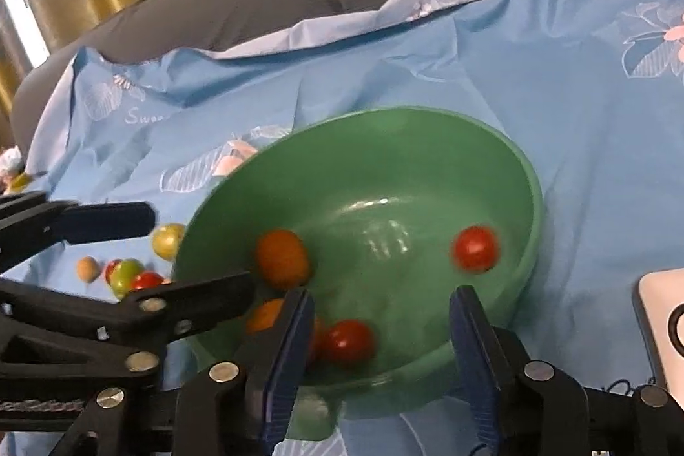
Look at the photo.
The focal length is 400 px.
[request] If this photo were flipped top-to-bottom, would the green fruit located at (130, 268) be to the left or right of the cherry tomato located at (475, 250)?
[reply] left
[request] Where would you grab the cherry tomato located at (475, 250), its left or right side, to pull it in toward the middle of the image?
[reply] left
